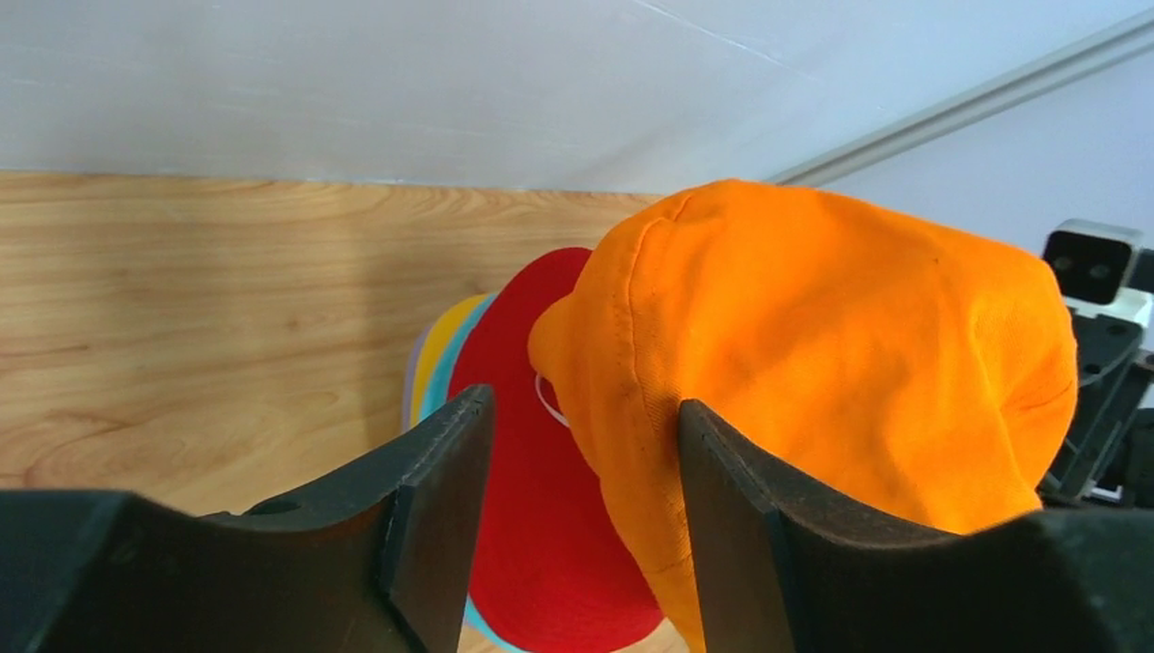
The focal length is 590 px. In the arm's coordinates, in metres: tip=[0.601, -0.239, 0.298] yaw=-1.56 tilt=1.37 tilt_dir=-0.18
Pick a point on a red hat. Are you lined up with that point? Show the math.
Red hat: at (524, 463)
Spot straight below the gripper: (263, 503)
Error right in the image ≈ 0.070 m
Error up in the image ≈ 0.012 m
Image right, in the arm's axes = (cos(yaw), sin(yaw)) = (cos(-1.56), sin(-1.56)) = (0.011, -1.000)
Image up, in the arm's axes = (-sin(yaw), cos(yaw)) = (1.000, 0.011)
Move = error right × image right + error up × image up = 0.070 × (0.011, -1.000) + 0.012 × (1.000, 0.011) = (0.013, -0.070) m
Target = tip + move = (0.601, -0.239) + (0.013, -0.070) = (0.614, -0.309) m
Length of the move = √(0.013² + (-0.070)²) = 0.071 m
Lined up (within 0.02 m)? 0.071 ≥ 0.02, so no
